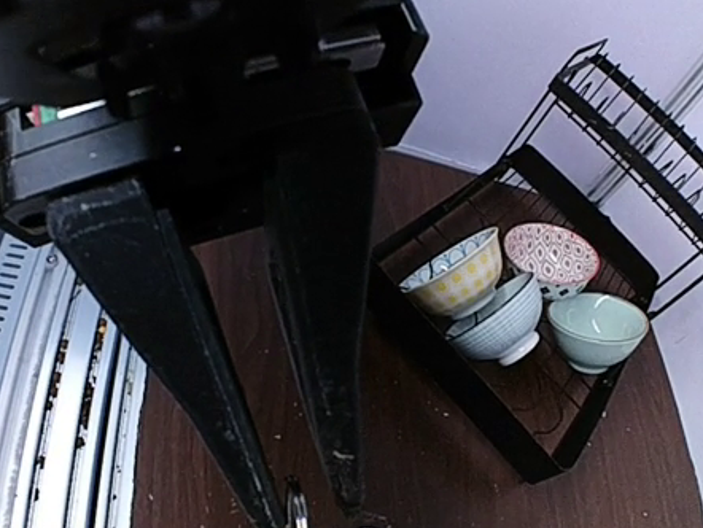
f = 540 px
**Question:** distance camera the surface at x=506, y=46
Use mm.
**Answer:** 672

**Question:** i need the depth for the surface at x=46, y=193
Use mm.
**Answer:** 83

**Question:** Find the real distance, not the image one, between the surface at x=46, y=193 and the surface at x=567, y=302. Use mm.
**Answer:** 591

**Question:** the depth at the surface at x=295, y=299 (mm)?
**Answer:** 95

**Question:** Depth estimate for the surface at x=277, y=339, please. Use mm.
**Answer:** 493

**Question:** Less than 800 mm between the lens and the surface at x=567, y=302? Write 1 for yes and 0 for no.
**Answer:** 1

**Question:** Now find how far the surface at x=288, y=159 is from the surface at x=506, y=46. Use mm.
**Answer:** 680

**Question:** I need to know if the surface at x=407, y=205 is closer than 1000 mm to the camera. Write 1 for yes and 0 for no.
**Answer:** 1

